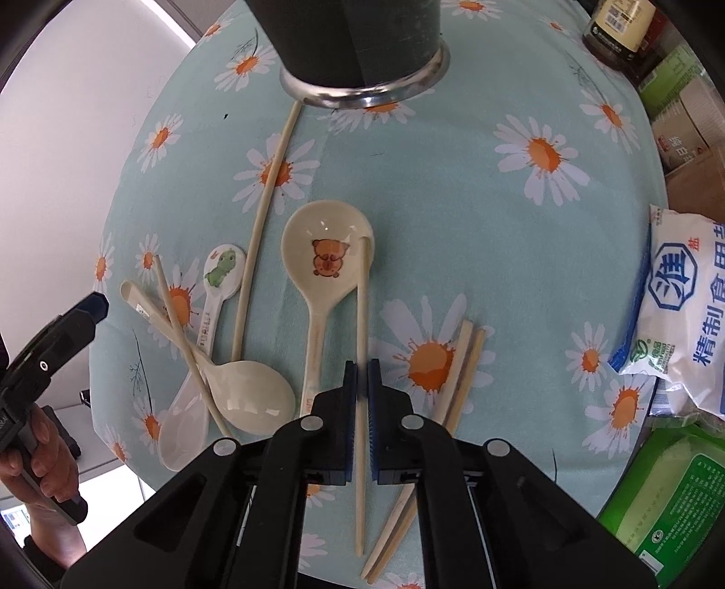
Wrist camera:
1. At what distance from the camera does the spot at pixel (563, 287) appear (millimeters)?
approx. 115 mm
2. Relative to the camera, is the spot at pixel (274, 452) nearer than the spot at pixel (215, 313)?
yep
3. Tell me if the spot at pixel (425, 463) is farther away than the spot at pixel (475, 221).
nope
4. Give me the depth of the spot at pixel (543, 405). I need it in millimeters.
approx. 114 mm
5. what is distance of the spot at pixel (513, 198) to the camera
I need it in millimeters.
approx. 121 mm
